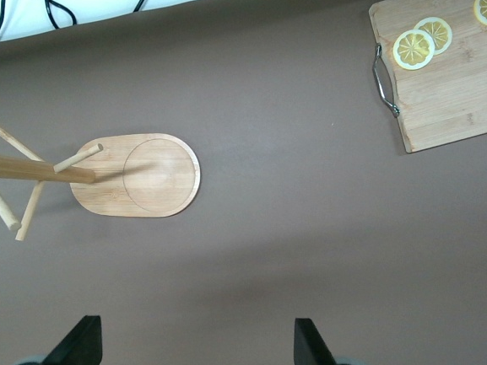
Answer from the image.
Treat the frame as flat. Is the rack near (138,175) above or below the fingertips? Above
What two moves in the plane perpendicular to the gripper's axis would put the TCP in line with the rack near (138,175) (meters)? Left: 0.123 meters and up: 0.069 meters
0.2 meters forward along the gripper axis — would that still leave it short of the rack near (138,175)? Yes
